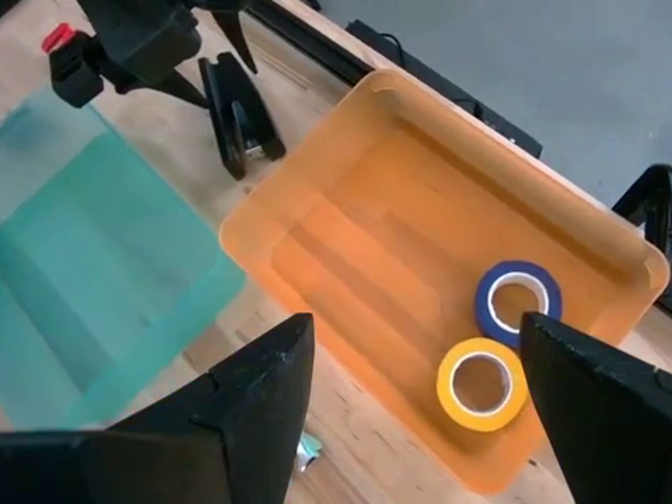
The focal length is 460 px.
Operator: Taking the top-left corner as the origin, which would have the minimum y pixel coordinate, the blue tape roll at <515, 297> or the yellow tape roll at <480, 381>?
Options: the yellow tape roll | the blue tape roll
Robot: the blue tape roll
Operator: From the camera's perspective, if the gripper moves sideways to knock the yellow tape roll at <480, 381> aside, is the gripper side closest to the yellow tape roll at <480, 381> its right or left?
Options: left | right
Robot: right
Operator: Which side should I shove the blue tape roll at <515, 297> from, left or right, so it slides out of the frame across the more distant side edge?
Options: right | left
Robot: right
